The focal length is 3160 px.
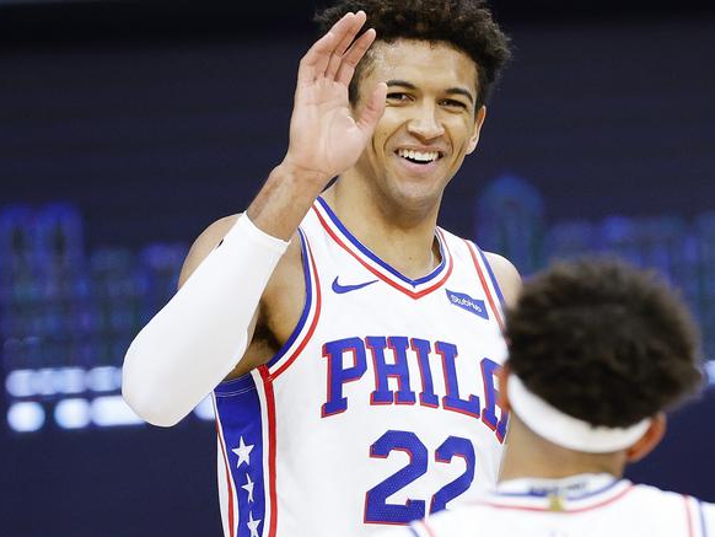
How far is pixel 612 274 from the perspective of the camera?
447 centimetres

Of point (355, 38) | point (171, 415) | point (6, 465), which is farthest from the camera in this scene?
point (6, 465)

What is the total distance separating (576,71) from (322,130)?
6317 mm

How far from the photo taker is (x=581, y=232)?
12020 millimetres

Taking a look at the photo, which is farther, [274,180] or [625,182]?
[625,182]

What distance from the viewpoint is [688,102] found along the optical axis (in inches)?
488

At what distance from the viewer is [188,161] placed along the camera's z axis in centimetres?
1225

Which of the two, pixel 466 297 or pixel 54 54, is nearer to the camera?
pixel 466 297

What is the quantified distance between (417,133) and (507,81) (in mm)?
5415

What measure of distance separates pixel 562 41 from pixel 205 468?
87.5 inches

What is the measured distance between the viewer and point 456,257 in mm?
7405

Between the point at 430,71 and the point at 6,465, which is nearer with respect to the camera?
the point at 430,71

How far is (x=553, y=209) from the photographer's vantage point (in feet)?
39.5

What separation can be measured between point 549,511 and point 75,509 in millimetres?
7552

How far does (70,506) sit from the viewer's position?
38.8ft

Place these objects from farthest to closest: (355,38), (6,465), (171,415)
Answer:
1. (6,465)
2. (355,38)
3. (171,415)

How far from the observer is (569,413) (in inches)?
172

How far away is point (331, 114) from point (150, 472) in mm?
5708

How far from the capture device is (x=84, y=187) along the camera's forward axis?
12139 mm

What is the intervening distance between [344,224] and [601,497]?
8.94ft

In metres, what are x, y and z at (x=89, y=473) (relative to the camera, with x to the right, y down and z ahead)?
(-1.00, 0.76, 11.76)

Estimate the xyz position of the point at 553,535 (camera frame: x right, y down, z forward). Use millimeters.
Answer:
(269, 366, 4341)

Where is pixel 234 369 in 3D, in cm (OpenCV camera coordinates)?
(-25, 21, 652)
